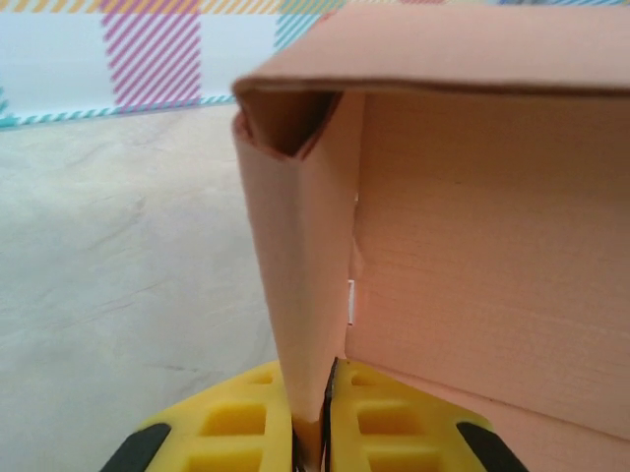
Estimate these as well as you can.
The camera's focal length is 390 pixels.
- the surface at (213, 422) ↔ the surface at (17, 357) distance (centimeters): 19.7
- nearer of the surface at (17, 357) and the surface at (98, 45): surface at (17, 357)
- the surface at (178, 28) or the surface at (213, 422) in front: surface at (213, 422)
- the surface at (33, 299) observed depth (centimeters): 22.6
- range the surface at (178, 28) to the surface at (178, 60) (centimeters): 3.1
- the surface at (178, 60) z-depth (centimeters): 38.6
- distance from camera to the surface at (197, 167) (centimeters): 33.6
